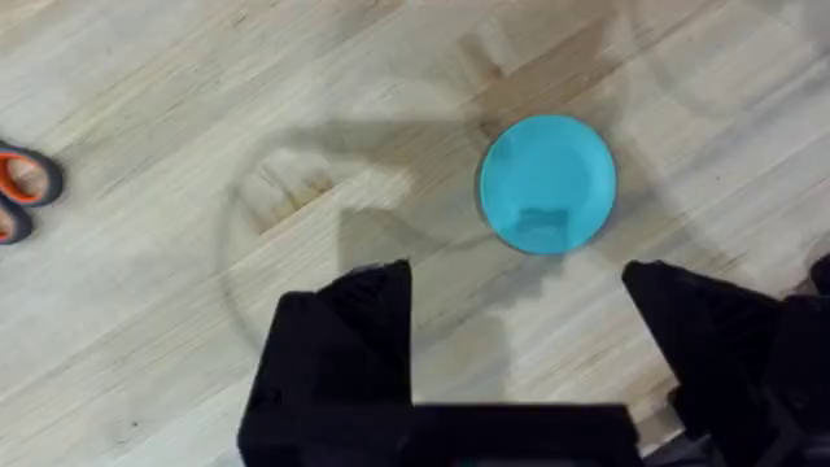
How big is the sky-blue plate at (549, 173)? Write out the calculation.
Physical size ≈ 11.4 cm
Edge pixels: (547, 116), (547, 253)
Size in pixels = 253 − 116 = 137 px
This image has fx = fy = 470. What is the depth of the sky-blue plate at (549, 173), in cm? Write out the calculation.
Depth = focal length × physical size ÷ size in pixels = 470 × 11.4 ÷ 137 = 39.1 cm
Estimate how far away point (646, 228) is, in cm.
41.1
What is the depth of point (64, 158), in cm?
36.8
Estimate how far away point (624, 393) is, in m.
0.427
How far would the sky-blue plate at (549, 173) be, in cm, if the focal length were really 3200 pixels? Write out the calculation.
Depth = focal length × physical size ÷ size in pixels = 3200 × 11.4 ÷ 137 = 266.3 cm
